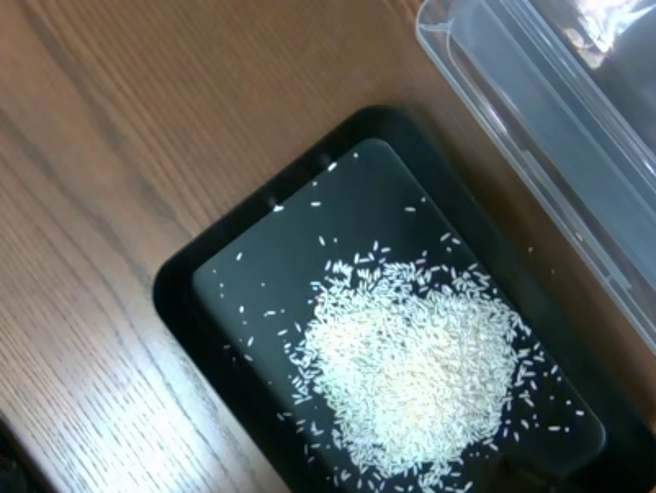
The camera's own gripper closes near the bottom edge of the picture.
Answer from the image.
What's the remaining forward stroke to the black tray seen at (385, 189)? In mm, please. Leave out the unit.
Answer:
266
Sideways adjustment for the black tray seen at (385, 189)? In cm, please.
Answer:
8.7 to the right
